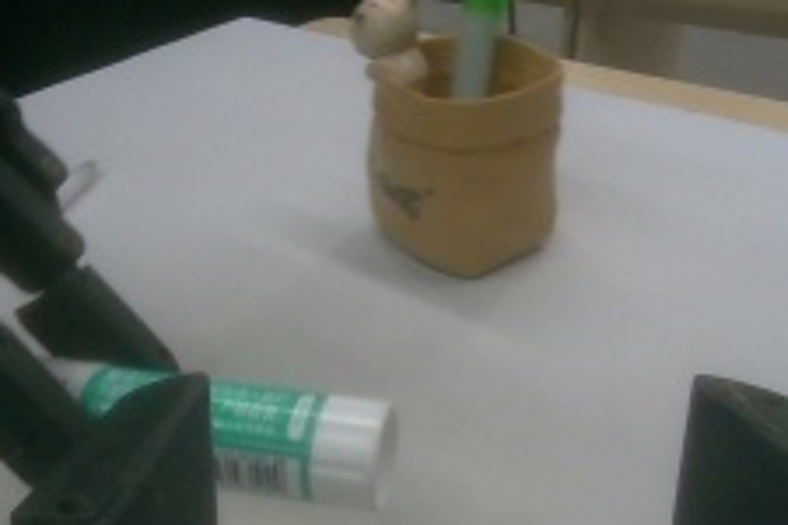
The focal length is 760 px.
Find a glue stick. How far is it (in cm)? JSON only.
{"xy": [302, 442], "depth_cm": 16.5}
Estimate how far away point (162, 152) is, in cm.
44.5
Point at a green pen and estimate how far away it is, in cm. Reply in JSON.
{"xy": [485, 1], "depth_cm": 29.5}
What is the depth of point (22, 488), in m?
0.249
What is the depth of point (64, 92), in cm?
52.8
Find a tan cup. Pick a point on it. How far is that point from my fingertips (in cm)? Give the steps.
Where the fingertips would meet: pixel (436, 429), depth ≈ 11.2 cm
Tan cup: pixel (464, 197), depth ≈ 29.7 cm
Forward = object depth − fingertip depth = 29.7 − 11.2 = 18.5 cm
Right of the fingertips ≈ 2.6 cm
Down from the fingertips ≈ -7.7 cm
Total distance = √(forward² + right² + down²) = √(18.5² + 2.6² + (-7.7)²) = 20.2 cm
